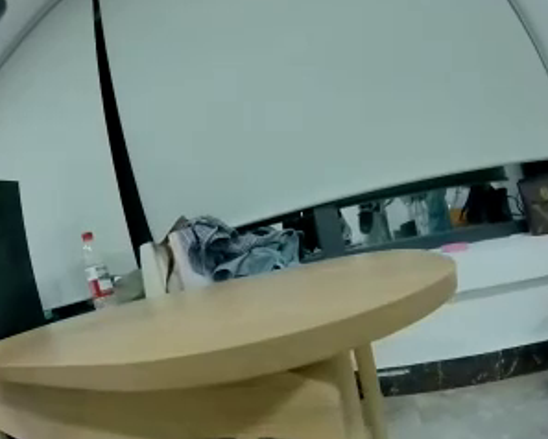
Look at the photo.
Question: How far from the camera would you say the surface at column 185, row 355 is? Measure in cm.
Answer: ~10.0cm

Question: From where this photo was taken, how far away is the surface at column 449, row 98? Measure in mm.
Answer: ~837mm

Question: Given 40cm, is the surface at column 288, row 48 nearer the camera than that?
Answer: no

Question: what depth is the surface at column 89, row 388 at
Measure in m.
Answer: ~0.110m

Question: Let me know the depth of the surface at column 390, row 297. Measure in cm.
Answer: ~12.3cm

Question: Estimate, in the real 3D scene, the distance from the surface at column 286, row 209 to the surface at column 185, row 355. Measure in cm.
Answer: ~92.8cm

